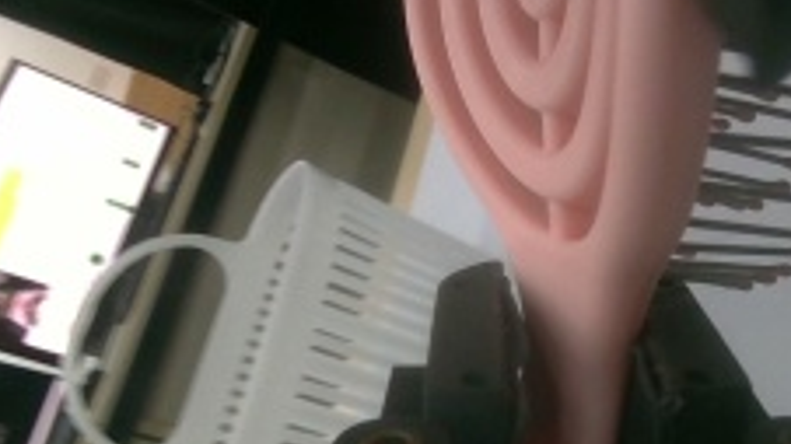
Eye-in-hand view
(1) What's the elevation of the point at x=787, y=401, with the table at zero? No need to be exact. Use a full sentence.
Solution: The point at x=787, y=401 is 0 millimeters above the table.
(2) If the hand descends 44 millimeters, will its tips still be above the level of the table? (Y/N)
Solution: Y.
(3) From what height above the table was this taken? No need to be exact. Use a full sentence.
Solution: The lens's height over the table is 142 millimeters.
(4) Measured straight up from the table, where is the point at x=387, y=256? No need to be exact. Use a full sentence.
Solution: The point at x=387, y=256 is 59 millimeters above the table.
